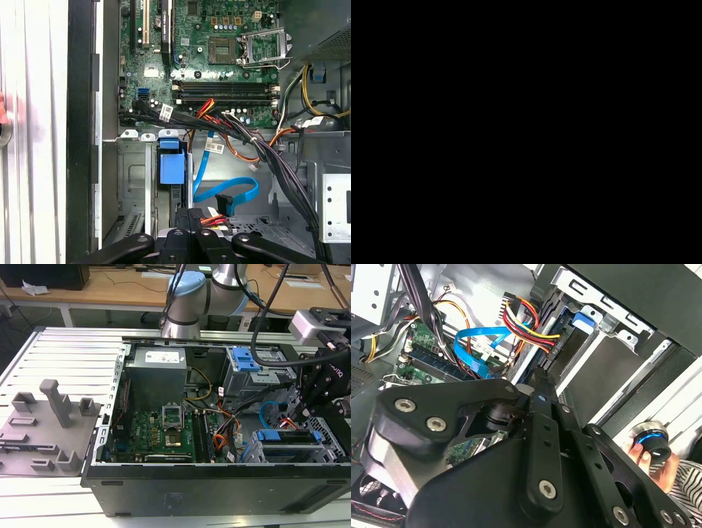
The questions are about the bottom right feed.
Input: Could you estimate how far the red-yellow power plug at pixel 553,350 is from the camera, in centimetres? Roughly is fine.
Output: 17 centimetres
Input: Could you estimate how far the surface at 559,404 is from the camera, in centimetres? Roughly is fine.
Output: 13 centimetres
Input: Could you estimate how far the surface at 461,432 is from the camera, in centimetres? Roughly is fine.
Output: 10 centimetres
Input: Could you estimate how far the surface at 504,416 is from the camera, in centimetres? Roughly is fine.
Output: 11 centimetres
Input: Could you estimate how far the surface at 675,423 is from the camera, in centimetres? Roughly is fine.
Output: 41 centimetres
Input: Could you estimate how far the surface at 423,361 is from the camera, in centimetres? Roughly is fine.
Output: 31 centimetres
